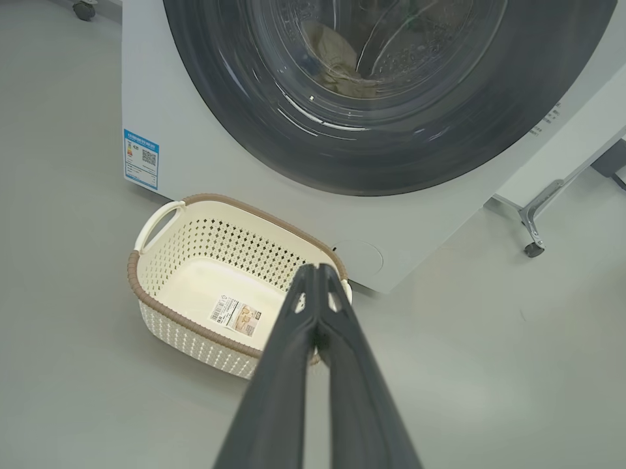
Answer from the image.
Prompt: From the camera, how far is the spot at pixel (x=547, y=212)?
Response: Close to 1515mm.

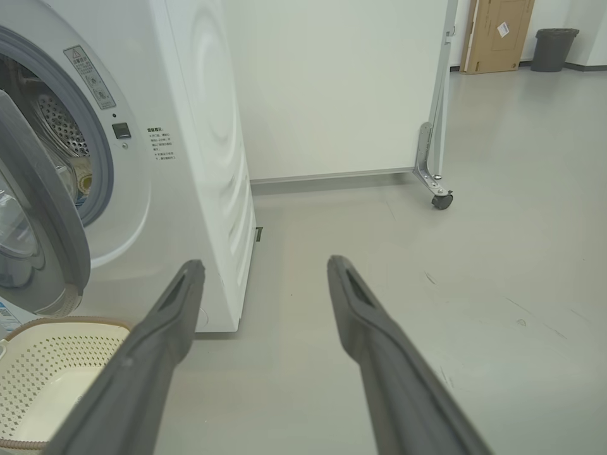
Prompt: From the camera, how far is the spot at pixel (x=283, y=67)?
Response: Close to 954mm.

